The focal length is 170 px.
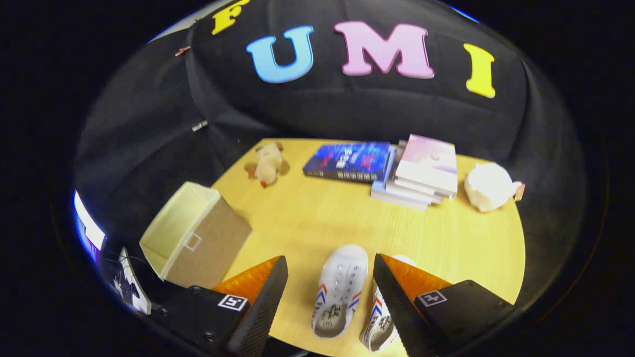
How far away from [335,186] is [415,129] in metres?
0.441

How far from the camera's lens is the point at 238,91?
79.1 cm

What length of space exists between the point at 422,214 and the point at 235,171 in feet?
2.490

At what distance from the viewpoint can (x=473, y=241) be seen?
0.258 meters

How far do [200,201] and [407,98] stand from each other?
833 millimetres

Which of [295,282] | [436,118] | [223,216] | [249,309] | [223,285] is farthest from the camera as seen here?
[436,118]

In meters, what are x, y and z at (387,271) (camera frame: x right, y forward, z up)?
(0.051, 0.104, -0.079)

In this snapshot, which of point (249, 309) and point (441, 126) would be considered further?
point (441, 126)

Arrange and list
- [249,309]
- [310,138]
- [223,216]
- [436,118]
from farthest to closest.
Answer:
[310,138] → [436,118] → [223,216] → [249,309]

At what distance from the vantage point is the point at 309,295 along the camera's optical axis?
0.275 m

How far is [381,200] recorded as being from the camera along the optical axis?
17.33 inches

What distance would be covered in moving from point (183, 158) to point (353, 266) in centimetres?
111.9

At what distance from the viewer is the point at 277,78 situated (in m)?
0.672

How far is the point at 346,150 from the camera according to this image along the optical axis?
597 mm

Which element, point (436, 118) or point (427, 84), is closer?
point (427, 84)

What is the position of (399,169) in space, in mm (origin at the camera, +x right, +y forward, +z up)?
(196, 392, 27)

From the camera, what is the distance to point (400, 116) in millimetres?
606

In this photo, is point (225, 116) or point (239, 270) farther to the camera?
point (225, 116)

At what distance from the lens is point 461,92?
1.351ft

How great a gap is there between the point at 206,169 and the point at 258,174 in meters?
0.690

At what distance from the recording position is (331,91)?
0.644 m

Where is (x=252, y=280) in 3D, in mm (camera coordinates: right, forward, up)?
(-47, 95, -79)

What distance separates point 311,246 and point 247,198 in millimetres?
322
